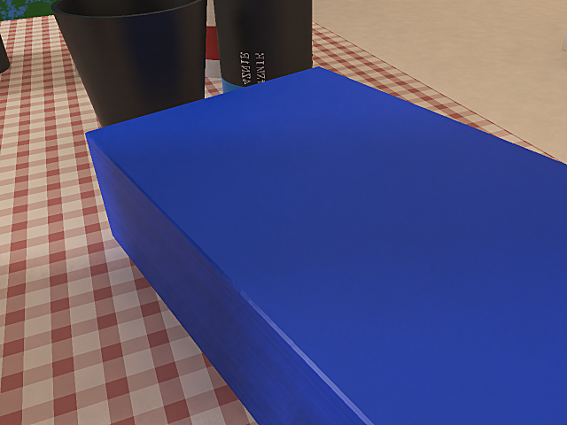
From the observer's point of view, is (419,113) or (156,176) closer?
(156,176)

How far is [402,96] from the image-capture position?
388 mm

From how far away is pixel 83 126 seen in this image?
365 millimetres

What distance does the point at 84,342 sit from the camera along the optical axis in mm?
200

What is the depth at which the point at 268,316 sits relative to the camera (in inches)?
5.15

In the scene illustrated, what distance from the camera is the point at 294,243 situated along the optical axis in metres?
0.155

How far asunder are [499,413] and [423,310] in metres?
0.031

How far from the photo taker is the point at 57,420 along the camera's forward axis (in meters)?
0.173

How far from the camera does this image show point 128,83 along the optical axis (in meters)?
0.283

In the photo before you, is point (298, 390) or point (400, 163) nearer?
point (298, 390)

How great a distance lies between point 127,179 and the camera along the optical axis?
194 millimetres

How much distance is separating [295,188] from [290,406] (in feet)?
0.239

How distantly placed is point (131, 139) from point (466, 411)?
0.164m

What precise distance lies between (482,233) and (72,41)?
230 millimetres

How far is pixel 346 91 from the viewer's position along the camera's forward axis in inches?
9.92

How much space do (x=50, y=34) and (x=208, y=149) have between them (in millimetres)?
454

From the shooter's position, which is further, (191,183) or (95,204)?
(95,204)

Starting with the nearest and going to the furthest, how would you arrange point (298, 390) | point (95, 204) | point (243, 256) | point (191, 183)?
point (298, 390), point (243, 256), point (191, 183), point (95, 204)

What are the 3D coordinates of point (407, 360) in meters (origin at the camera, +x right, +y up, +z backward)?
(0.028, -0.033, -0.118)

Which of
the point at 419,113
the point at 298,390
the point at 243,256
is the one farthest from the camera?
the point at 419,113

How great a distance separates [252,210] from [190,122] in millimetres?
76

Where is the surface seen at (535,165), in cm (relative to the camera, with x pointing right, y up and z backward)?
(9.0, 1.7, -18.8)

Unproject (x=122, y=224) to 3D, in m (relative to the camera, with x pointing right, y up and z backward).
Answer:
(-0.069, -0.005, -0.228)
